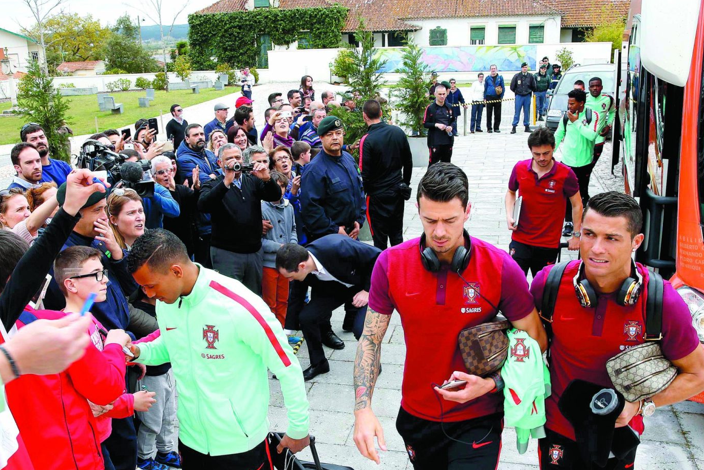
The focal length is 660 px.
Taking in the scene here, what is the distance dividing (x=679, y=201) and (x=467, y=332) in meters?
2.87

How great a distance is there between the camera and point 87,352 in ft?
9.20

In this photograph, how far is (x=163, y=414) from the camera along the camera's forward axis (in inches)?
184

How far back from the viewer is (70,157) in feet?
44.2

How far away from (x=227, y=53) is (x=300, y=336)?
169ft

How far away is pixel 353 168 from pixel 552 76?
20856 mm

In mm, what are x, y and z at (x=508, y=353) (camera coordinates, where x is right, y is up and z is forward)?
(695, -529, 2966)

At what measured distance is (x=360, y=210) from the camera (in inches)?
299

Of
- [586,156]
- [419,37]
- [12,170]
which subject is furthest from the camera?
[419,37]

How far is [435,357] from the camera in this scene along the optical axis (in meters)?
3.09

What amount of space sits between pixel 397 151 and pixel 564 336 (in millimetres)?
5214

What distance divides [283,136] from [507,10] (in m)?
52.9

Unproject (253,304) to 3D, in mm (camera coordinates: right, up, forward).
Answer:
(-465, -326, 3074)

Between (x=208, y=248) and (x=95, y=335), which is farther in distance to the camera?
(x=208, y=248)

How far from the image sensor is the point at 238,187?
6316 millimetres

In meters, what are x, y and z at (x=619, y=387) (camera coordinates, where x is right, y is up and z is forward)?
(1.11, -0.64, 2.80)

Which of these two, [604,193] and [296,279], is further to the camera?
[296,279]

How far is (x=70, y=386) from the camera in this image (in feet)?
9.16

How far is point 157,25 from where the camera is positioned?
148ft

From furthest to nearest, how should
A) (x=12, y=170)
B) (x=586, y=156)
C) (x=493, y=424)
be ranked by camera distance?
1. (x=12, y=170)
2. (x=586, y=156)
3. (x=493, y=424)

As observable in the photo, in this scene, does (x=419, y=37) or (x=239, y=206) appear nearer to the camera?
(x=239, y=206)

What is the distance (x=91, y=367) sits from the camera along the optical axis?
9.15 ft

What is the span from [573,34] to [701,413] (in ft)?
194
